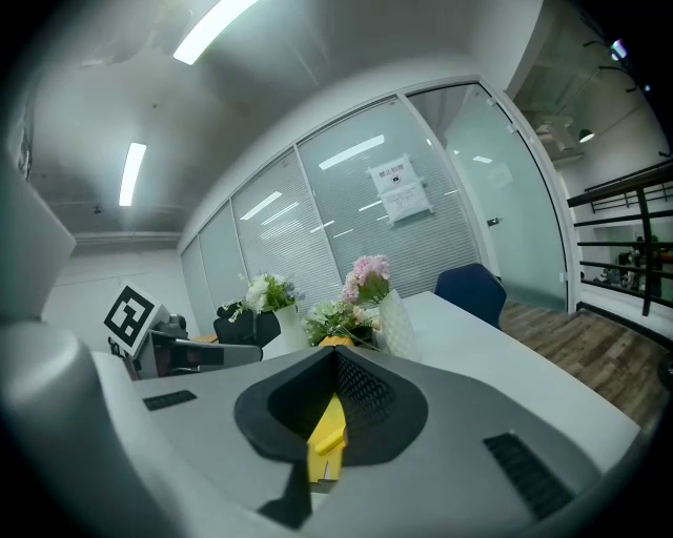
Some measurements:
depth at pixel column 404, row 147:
102.9cm
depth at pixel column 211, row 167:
188.0cm
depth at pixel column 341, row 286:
131.8cm
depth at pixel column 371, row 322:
49.5cm
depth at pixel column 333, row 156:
124.8cm
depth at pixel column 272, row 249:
157.3cm
